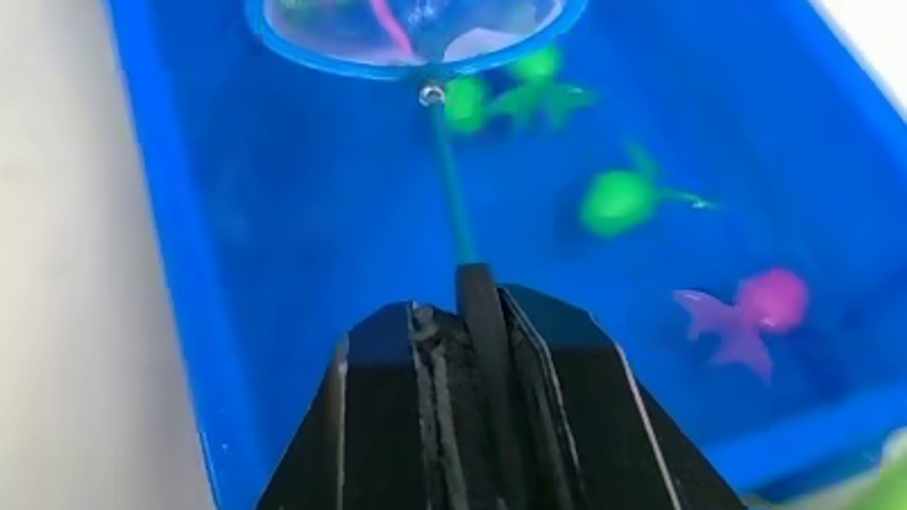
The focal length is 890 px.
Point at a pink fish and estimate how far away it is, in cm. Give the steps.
Position in the image: (774, 298)
Endpoints: (739, 285), (761, 376)
Span in pixels = √((761 - 739)² + (376 - 285)²) = 94 px
True span ≈ 2.6 cm
Distance = focal length · true span / span in pixels = 890 · 2.6 / 94 = 24.6 cm
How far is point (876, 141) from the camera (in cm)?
22.2
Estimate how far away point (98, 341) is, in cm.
24.0
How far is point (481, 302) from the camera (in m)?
0.086
